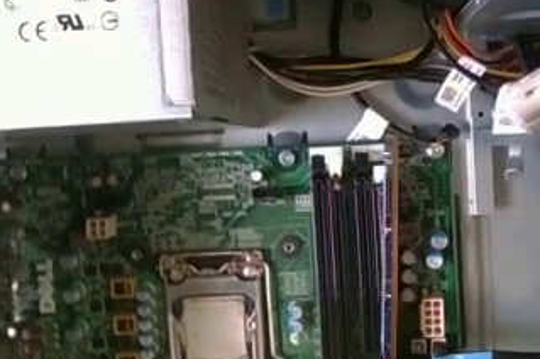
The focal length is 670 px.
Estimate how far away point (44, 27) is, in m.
0.18
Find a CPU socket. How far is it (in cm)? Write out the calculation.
Pixel: (219, 293)
Edge pixels: (168, 325), (272, 313)
Apparent size = sqrt((272 - 168)^2 + (325 - 313)^2) = 105 px
Real size ≈ 5.1 cm
Depth = focal length * real size / apparent size = 670 * 5.1 / 105 = 32.5 cm
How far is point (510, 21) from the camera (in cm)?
28.0
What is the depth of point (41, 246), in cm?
32.9
